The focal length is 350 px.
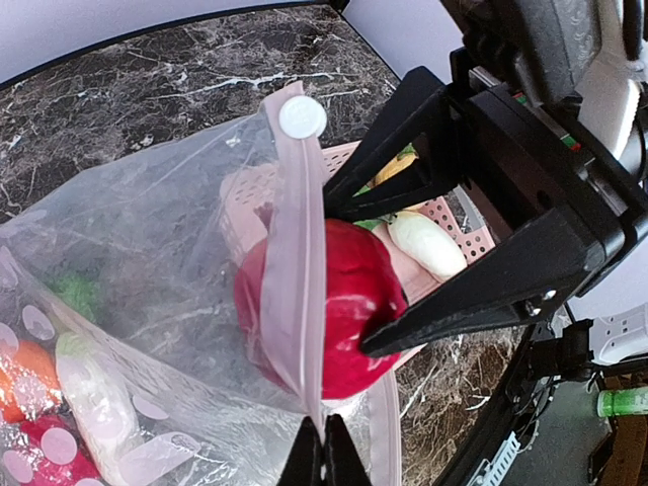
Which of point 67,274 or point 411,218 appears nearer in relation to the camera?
point 67,274

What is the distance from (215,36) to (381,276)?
0.467 meters

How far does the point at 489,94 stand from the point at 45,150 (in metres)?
0.393

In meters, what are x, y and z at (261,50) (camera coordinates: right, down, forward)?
(-0.079, -0.286, 0.453)

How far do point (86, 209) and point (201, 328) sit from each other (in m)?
0.165

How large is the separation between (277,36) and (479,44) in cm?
50.4

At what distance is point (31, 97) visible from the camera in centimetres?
28.5

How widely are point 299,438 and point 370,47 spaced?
672 mm

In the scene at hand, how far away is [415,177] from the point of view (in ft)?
0.519

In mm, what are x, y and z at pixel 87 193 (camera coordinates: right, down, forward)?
(-225, -50, 291)

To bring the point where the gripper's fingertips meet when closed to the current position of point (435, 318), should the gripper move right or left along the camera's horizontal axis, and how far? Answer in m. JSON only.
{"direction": "right", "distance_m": 0.033}

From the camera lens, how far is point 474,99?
10.7cm

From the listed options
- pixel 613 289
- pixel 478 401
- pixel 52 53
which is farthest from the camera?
pixel 613 289

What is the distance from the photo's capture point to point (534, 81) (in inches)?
2.41

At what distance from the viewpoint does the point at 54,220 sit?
268mm

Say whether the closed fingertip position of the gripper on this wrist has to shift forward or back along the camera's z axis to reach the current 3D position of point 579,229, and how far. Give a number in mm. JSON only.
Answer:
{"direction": "back", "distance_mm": 17}

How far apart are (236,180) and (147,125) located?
129 millimetres

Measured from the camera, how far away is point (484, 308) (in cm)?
9.0

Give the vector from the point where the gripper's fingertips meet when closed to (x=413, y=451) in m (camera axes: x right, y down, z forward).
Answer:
(0.116, 0.194, 0.263)

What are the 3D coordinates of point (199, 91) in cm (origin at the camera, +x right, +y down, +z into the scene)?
(-14.2, -18.9, 38.5)

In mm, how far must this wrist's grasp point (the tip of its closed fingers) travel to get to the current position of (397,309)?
47

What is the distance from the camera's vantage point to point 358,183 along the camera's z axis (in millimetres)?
134

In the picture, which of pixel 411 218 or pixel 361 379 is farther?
pixel 411 218

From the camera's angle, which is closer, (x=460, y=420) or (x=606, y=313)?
(x=460, y=420)

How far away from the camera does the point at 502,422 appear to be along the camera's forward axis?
0.428 m

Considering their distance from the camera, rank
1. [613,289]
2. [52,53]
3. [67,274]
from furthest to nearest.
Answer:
[613,289], [52,53], [67,274]

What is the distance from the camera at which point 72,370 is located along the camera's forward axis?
18.7 cm
